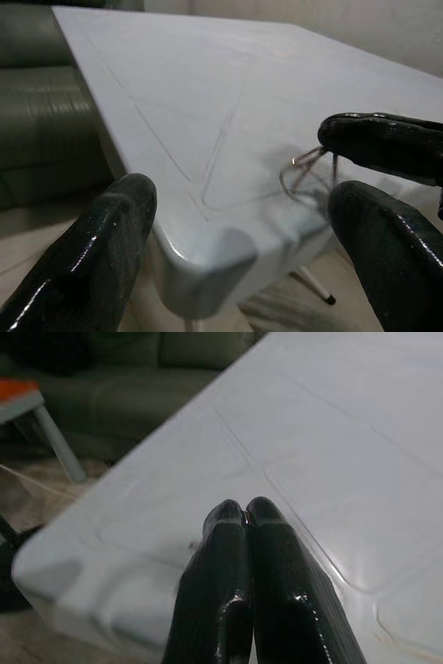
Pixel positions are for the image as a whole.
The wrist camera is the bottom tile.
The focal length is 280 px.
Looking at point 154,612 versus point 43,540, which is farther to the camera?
point 43,540

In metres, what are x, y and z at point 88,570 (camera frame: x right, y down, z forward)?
(-0.063, 0.037, 0.135)

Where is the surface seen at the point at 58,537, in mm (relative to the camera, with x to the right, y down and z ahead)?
(-87, 24, 151)

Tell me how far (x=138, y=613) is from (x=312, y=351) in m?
0.450

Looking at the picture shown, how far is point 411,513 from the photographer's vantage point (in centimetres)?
15.8

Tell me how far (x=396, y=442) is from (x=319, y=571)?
0.644 ft

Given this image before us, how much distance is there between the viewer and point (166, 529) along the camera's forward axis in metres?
0.155

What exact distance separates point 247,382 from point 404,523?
24.9 cm

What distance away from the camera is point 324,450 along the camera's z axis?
21.3cm

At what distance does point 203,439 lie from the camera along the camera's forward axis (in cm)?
23.1

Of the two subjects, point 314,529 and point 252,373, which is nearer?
point 314,529

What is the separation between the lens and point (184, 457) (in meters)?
0.211

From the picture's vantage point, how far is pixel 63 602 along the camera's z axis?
0.403ft

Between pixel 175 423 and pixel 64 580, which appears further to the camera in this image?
pixel 175 423

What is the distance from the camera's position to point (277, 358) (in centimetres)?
41.3

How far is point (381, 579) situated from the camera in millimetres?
127

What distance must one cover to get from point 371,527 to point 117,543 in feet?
0.446
